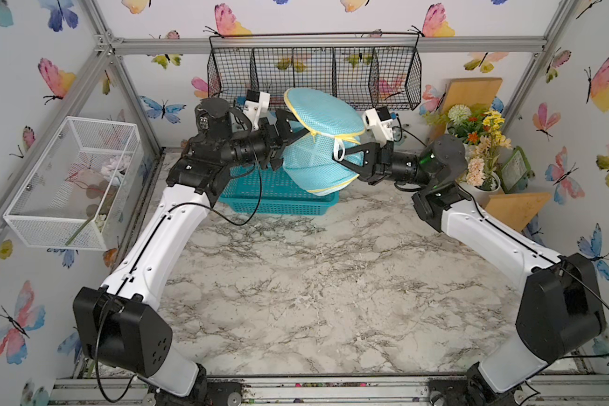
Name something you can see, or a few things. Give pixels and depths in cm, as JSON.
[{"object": "large white flower pot", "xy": [470, 119], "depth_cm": 99.8}]
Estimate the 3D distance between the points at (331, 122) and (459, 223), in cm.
27.6
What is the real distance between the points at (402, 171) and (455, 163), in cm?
9.9
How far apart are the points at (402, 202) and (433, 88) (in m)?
0.364
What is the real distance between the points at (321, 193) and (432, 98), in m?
0.633
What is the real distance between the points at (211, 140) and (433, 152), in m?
0.369
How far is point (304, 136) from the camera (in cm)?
63.8
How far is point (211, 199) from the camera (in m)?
0.560
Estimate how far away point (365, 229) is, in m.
1.033
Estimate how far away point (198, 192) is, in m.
0.531
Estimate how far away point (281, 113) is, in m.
0.621
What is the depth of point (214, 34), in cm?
95.4
